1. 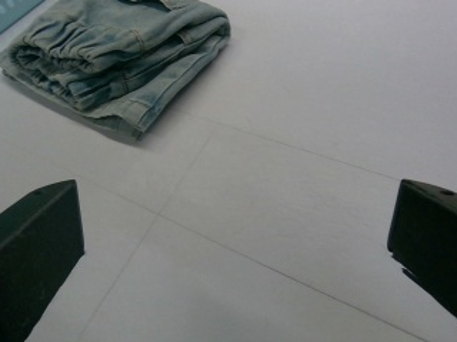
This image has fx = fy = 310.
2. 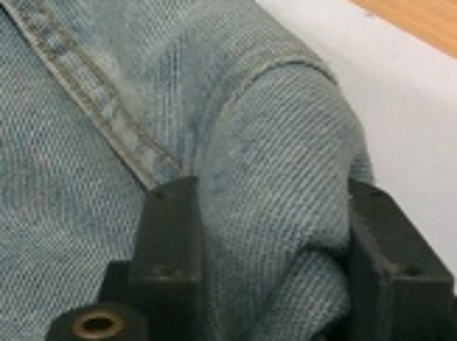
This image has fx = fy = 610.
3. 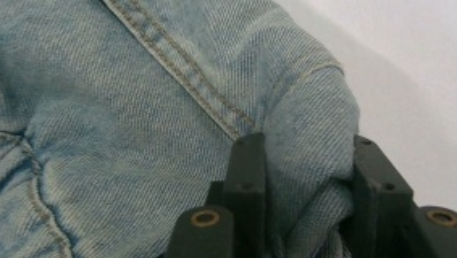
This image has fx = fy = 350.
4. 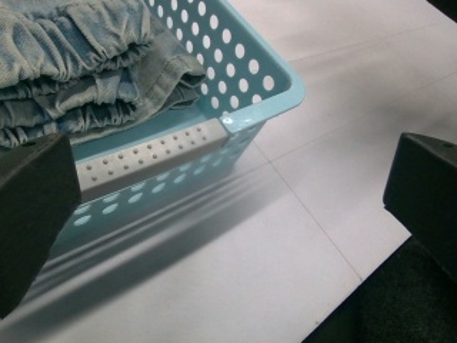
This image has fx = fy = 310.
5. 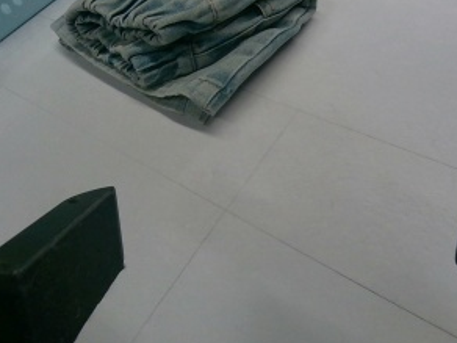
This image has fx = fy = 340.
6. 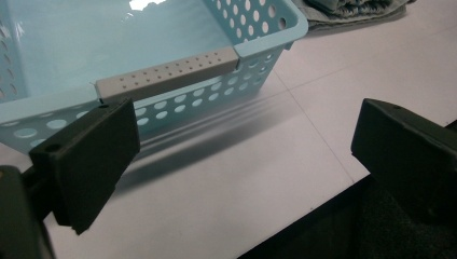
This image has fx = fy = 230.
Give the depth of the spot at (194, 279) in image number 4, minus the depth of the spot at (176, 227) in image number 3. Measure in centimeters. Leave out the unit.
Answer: 11.3
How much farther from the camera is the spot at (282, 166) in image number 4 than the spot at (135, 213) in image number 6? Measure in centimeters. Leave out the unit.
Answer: 8.4
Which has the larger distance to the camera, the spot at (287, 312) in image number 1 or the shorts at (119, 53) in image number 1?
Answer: shorts at (119, 53) in image number 1
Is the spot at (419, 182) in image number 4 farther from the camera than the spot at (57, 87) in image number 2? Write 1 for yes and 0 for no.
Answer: 0
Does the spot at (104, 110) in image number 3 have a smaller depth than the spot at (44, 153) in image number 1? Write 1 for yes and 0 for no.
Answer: 1
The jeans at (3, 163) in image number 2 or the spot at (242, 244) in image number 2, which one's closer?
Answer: spot at (242, 244) in image number 2
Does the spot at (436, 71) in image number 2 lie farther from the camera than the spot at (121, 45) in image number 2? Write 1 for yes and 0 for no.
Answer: 1
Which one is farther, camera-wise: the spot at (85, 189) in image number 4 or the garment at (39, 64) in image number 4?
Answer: garment at (39, 64) in image number 4
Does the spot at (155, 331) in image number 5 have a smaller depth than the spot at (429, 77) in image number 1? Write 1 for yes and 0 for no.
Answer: 1
